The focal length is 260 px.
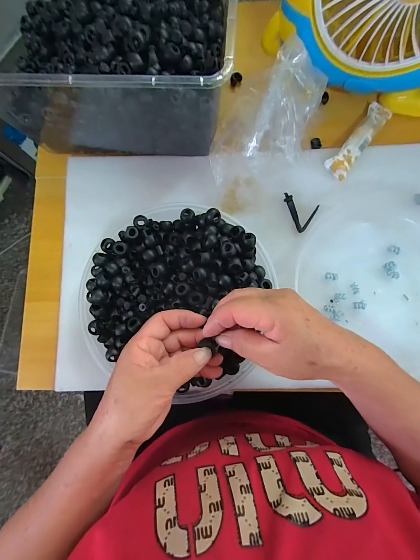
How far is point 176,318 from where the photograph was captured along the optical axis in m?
0.24

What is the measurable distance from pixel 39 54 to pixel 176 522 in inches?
20.94

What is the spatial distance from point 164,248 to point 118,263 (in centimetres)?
5.8

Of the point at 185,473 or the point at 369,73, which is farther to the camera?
the point at 369,73

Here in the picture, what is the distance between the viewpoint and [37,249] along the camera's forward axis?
0.39m

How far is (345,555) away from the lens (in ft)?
0.55

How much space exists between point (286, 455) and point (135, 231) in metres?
0.27

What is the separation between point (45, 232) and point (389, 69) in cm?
52.2

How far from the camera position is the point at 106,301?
0.31 m

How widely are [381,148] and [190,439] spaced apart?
1.555 ft

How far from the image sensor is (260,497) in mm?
199

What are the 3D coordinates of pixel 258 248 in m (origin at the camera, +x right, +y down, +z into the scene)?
(0.058, -0.038, 0.311)

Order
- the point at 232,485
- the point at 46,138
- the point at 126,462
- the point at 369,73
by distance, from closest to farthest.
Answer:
the point at 232,485, the point at 126,462, the point at 369,73, the point at 46,138

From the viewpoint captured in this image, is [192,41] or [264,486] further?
[192,41]

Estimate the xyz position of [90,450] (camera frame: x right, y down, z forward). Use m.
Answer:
(-0.092, 0.131, 0.201)

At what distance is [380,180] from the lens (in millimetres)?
359

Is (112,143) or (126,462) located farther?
(112,143)

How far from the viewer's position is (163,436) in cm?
36.7

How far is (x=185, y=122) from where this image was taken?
1.011 feet

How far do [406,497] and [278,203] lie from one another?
319 millimetres

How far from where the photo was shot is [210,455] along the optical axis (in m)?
0.24

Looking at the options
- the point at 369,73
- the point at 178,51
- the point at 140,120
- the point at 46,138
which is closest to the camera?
the point at 178,51

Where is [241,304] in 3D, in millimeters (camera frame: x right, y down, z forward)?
(24, 18, 197)
